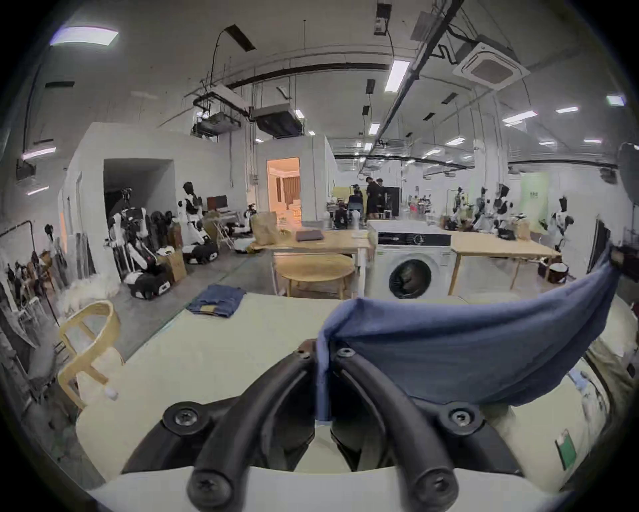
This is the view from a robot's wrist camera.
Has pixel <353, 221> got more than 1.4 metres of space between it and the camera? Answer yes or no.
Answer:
Yes.
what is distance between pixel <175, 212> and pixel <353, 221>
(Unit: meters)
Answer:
4.17 metres.
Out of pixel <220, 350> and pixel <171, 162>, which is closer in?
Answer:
Pixel <220, 350>.
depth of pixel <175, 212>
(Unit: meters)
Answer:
3.67 metres.
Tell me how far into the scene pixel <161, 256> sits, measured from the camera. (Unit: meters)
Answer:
2.18 metres.
